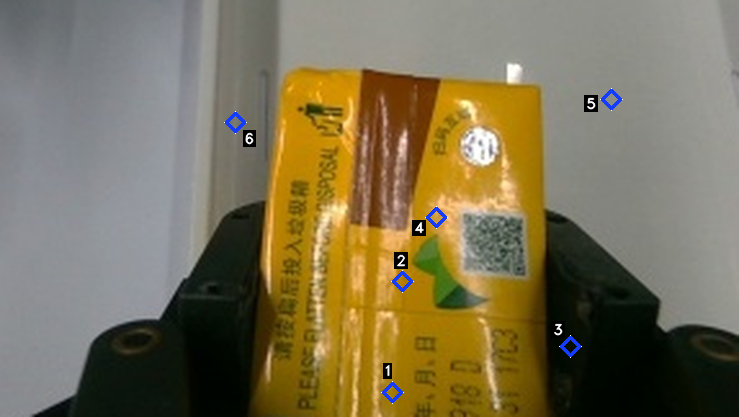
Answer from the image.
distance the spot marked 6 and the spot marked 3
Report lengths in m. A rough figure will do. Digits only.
0.13
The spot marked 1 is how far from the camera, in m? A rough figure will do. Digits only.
0.08
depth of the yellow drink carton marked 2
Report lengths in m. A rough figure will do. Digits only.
0.08
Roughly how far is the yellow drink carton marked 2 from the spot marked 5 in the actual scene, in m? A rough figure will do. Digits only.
0.16
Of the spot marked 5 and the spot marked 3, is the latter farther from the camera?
no
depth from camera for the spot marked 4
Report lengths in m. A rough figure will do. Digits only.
0.08
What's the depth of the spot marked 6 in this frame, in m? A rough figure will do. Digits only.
0.18
